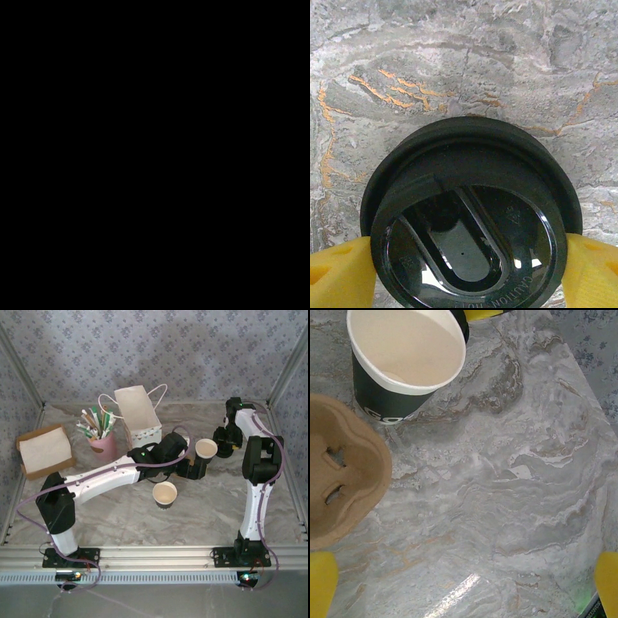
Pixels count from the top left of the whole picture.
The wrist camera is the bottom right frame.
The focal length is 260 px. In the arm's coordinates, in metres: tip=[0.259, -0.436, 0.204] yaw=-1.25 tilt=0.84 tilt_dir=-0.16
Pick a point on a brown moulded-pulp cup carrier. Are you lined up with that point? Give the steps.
Brown moulded-pulp cup carrier: at (313, 475)
Where the gripper would land if lowered straight down: (381, 551)
Error right in the picture ≈ -0.065 m
Error up in the picture ≈ 0.065 m
Picture right, in the arm's axes = (cos(yaw), sin(yaw)) = (cos(-1.25), sin(-1.25)) = (0.315, -0.949)
Picture up, in the arm's axes = (-sin(yaw), cos(yaw)) = (0.949, 0.315)
Move = error right · picture right + error up · picture up = -0.065 · (0.315, -0.949) + 0.065 · (0.949, 0.315) = (0.041, 0.082) m
Goal = tip + move = (0.259, -0.436) + (0.041, 0.082) = (0.300, -0.354) m
Distance to move = √(0.041² + 0.082²) = 0.092 m
Lined up (within 0.02 m)? 0.092 ≥ 0.02, so no
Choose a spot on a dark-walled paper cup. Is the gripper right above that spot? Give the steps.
Dark-walled paper cup: at (389, 402)
Where the gripper would land if lowered straight down: (381, 551)
Error right in the picture ≈ -0.015 m, after correcting for the viewing angle (in raw pixels, the point is right of the landing spot)
Error up in the picture ≈ 0.117 m
Picture right, in the arm's axes = (cos(yaw), sin(yaw)) = (cos(-1.25), sin(-1.25)) = (0.315, -0.949)
Picture up, in the arm's axes = (-sin(yaw), cos(yaw)) = (0.949, 0.315)
Move = error right · picture right + error up · picture up = -0.015 · (0.315, -0.949) + 0.117 · (0.949, 0.315) = (0.106, 0.051) m
Goal = tip + move = (0.259, -0.436) + (0.106, 0.051) = (0.365, -0.385) m
Distance to move = √(0.106² + 0.051²) = 0.118 m
Lined up (within 0.02 m)? 0.118 ≥ 0.02, so no
